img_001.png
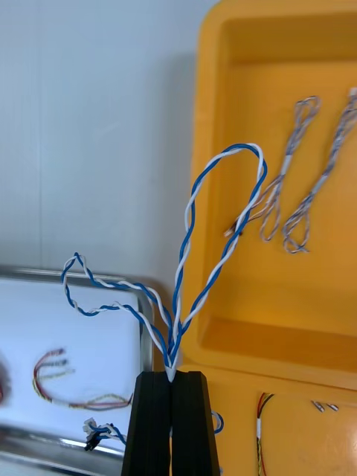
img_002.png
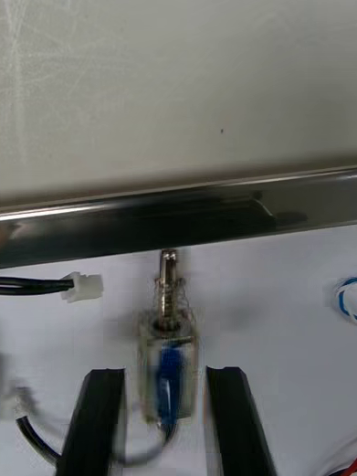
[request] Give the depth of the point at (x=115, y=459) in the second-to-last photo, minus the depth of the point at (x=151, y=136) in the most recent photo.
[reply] 10.7 in
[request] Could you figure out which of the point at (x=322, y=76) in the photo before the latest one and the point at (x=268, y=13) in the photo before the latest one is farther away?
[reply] The point at (x=322, y=76) in the photo before the latest one
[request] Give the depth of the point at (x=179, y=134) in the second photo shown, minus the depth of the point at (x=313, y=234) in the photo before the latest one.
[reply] -7.9 in
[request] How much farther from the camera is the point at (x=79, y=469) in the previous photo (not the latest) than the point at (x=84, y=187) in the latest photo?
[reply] 10.2 in
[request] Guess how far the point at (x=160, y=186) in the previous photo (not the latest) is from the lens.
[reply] 12.7 in
